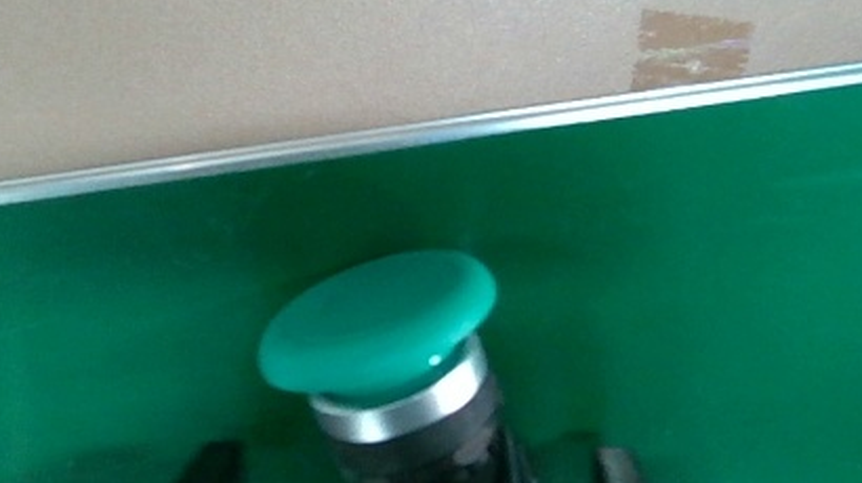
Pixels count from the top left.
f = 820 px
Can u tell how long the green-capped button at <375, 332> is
Measured along its longest side, the green-capped button at <375, 332> is about 1.6 inches.
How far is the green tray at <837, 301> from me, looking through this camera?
The distance from the camera to the green tray at <837, 301> comes out to 5.9 inches.
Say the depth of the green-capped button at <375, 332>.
From the lens, the green-capped button at <375, 332> is about 5.3 inches away.
